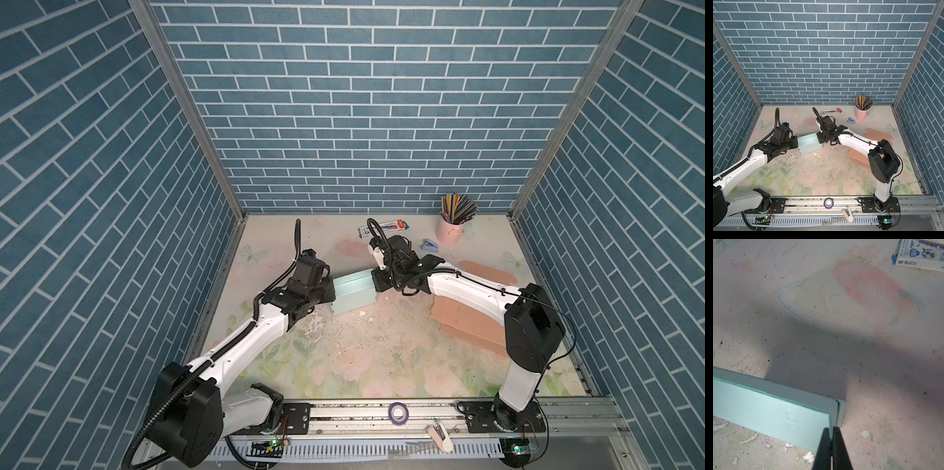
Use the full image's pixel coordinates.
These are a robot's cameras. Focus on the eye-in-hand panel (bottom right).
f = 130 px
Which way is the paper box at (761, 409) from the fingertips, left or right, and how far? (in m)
Measured left/right from the fingertips, the paper box at (761, 409) sits 0.059 metres to the left.
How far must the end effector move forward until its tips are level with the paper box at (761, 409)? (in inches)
The axial distance from the jaws to the paper box at (761, 409) is 0.9 inches.
